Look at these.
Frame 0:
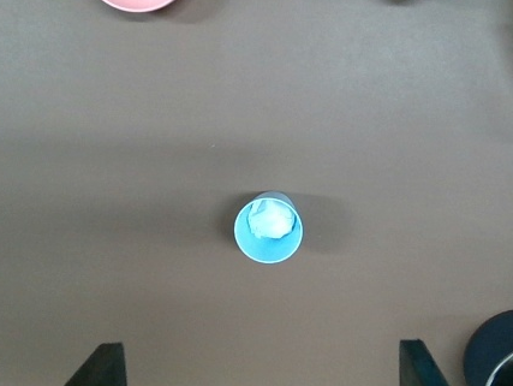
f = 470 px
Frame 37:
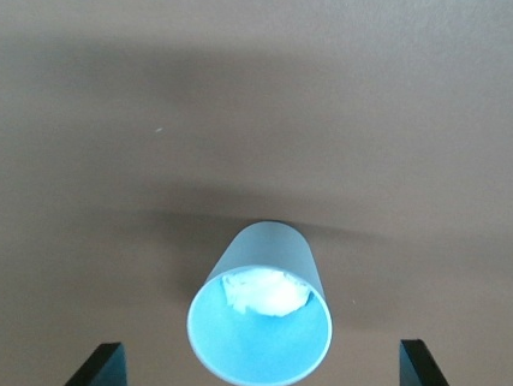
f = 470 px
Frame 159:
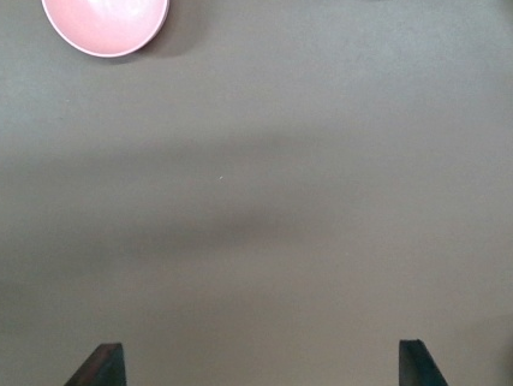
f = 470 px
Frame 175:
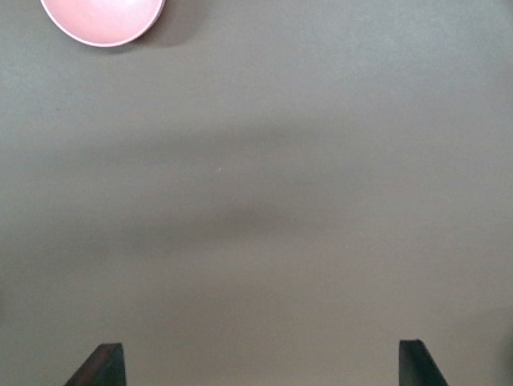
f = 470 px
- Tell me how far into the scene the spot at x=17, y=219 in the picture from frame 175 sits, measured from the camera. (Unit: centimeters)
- About 60.7 cm.
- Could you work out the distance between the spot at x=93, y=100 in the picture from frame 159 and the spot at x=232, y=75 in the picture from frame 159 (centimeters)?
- About 16.9 cm.
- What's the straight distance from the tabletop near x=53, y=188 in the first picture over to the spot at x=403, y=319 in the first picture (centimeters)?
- About 48.9 cm.
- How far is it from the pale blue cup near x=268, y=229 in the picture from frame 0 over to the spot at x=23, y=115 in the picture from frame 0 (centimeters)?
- About 34.0 cm.
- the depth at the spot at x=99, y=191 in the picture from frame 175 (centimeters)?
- About 58.2 cm.
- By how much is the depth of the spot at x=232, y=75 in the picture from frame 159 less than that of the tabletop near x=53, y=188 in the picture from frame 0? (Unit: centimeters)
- 9.3 cm.
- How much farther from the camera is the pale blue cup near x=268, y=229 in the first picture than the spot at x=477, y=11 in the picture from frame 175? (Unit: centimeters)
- 11.2 cm.
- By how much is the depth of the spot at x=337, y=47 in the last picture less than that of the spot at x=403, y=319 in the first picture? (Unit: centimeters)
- 11.1 cm.
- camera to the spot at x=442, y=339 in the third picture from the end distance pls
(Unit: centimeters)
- About 32.7 cm.
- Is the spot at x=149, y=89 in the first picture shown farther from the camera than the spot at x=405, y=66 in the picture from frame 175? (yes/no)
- Yes.
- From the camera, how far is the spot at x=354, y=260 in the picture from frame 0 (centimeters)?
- About 60.1 cm.
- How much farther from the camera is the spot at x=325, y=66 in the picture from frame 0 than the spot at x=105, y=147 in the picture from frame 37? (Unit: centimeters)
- 24.5 cm.
